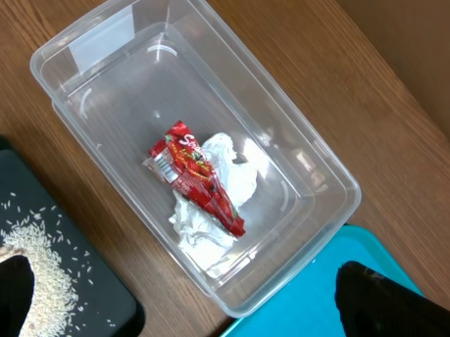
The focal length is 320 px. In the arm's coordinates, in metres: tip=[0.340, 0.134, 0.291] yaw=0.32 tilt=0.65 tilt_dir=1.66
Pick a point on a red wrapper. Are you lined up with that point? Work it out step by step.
Red wrapper: at (181, 166)
Going straight down, the gripper lands at: (142, 232)
Offset right in the picture ≈ 0.035 m
Offset up in the picture ≈ 0.072 m
Picture right, in the arm's axes = (cos(yaw), sin(yaw)) = (cos(0.32), sin(0.32)) = (0.949, 0.315)
Picture up, in the arm's axes = (-sin(yaw), cos(yaw)) = (-0.315, 0.949)
Move = offset right * picture right + offset up * picture up = 0.035 * (0.949, 0.315) + 0.072 * (-0.315, 0.949) = (0.011, 0.079) m
Target = tip + move = (0.340, 0.134) + (0.011, 0.079) = (0.351, 0.213) m
Length of the move = sqrt(0.011^2 + 0.079^2) = 0.080 m
Lined up (within 0.02 m)? 0.080 >= 0.02, so no
